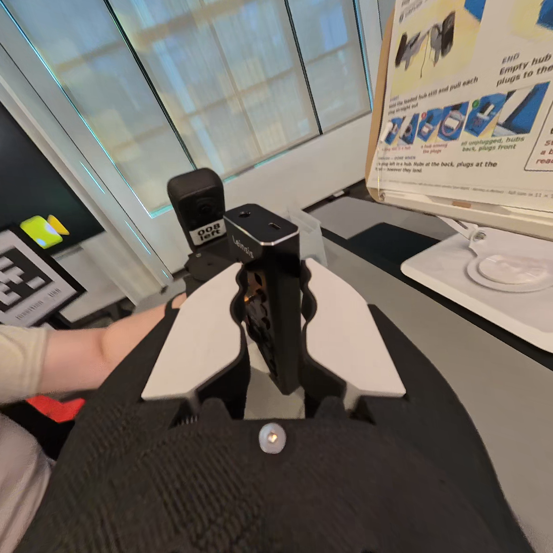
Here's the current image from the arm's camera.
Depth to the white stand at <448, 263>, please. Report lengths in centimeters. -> About 35.8 centimetres
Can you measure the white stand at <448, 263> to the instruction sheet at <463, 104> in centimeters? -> About 21.8 centimetres
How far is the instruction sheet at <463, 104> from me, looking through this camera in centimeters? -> About 21.8 centimetres
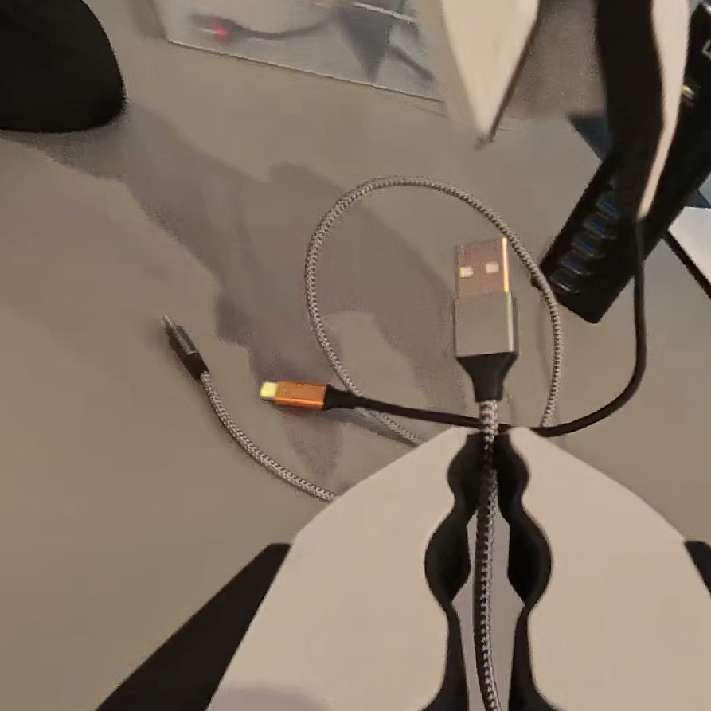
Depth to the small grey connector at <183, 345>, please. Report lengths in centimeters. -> About 28.5 centimetres
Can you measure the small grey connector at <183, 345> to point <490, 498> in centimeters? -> About 18.4 centimetres
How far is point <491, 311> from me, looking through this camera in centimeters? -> About 14.1 centimetres
